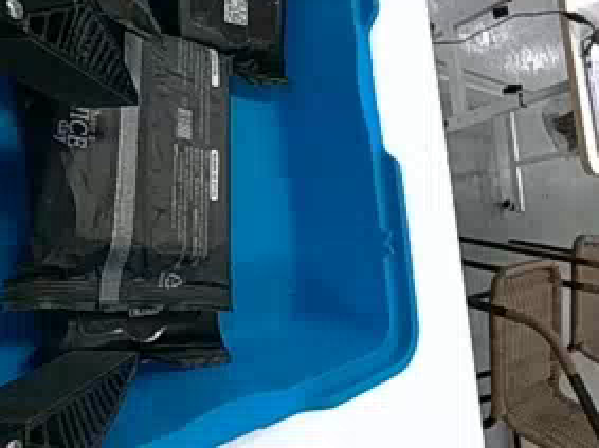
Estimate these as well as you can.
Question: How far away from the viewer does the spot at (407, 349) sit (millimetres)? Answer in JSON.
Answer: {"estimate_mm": 251}

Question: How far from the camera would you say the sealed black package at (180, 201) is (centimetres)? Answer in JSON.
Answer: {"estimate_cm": 21.8}

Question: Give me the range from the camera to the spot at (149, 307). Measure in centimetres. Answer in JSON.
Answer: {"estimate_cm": 20.8}

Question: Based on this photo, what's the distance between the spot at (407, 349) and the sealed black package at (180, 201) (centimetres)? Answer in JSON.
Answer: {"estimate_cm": 14.4}

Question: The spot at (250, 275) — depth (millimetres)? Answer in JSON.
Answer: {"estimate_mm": 279}

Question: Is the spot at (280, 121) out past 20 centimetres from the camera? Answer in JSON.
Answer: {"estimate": true}

